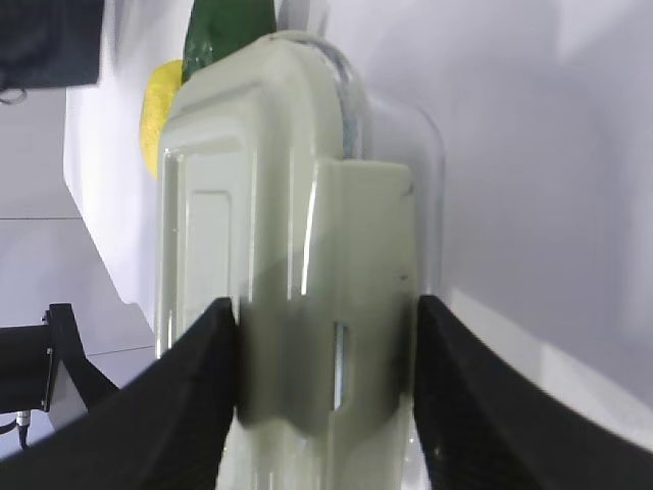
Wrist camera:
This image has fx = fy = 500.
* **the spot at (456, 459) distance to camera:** 8.6 cm
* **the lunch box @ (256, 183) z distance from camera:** 10.7 cm
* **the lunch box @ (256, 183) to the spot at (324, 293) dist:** 2.9 cm
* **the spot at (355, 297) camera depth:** 10.0 cm
